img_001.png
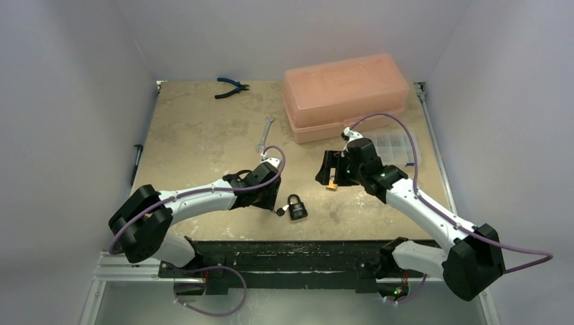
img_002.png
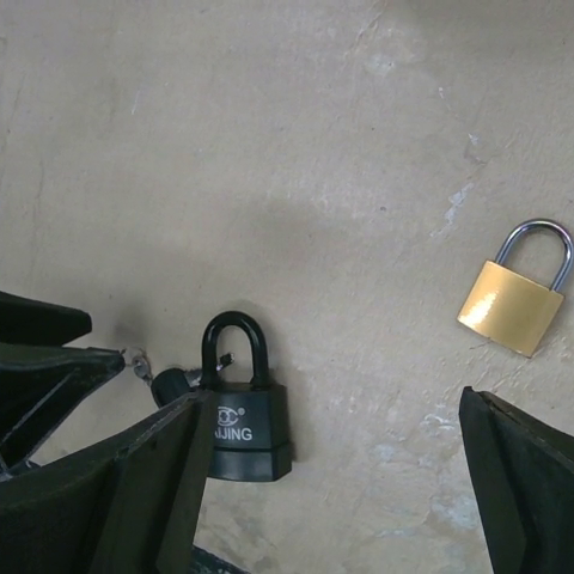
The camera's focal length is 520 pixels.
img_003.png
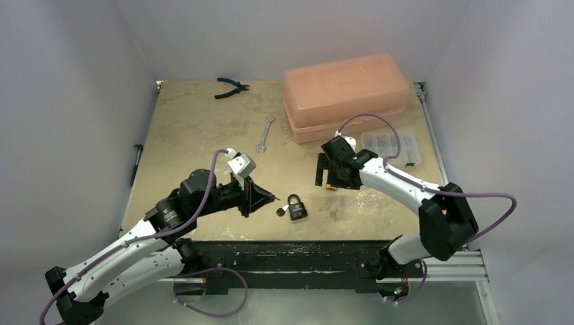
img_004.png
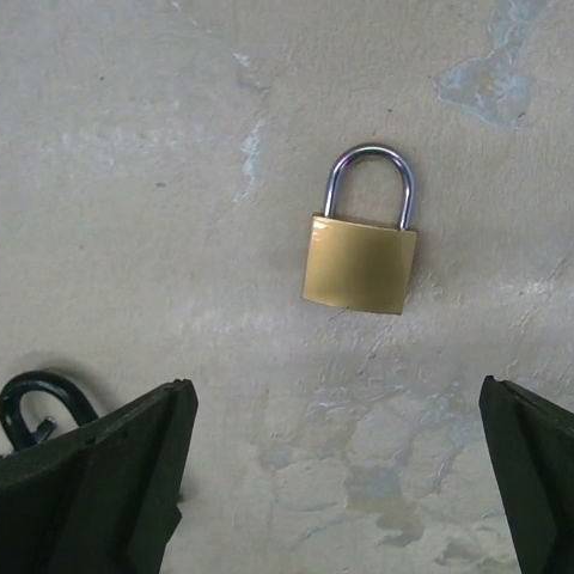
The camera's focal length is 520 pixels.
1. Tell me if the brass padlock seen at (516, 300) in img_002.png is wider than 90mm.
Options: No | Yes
No
